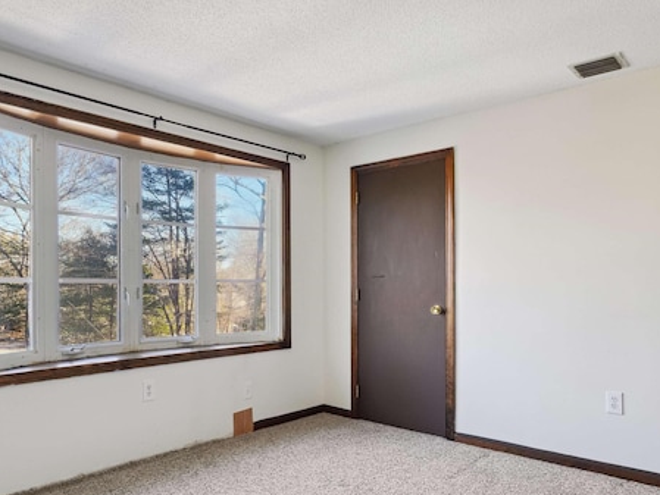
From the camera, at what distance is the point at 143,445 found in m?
3.02

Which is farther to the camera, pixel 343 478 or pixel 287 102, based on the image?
pixel 287 102

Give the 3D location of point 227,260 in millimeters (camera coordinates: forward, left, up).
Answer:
(3825, 762, -100)

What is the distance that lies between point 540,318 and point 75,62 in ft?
9.85

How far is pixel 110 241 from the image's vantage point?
3172mm

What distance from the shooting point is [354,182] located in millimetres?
4217

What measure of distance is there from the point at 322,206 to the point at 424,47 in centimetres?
200

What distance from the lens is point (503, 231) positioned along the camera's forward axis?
3.42 meters

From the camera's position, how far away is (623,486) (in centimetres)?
275

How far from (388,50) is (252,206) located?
1.77 metres

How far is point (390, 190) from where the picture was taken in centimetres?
400

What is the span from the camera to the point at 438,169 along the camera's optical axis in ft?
12.3

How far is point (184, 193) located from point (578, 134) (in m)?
2.52

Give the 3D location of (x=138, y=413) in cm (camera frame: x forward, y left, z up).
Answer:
(302, 114, -99)

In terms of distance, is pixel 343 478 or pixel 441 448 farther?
pixel 441 448

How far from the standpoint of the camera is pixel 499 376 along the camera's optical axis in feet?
11.1

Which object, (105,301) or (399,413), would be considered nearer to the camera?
(105,301)

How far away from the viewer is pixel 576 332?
3094 mm

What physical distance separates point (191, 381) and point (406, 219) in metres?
1.90

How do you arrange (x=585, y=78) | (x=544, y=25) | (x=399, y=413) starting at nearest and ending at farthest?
(x=544, y=25)
(x=585, y=78)
(x=399, y=413)

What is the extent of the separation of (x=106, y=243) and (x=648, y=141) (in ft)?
10.3

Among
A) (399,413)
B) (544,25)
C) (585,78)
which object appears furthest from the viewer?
(399,413)

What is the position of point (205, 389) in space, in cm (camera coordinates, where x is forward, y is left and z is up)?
(340, 83, -95)
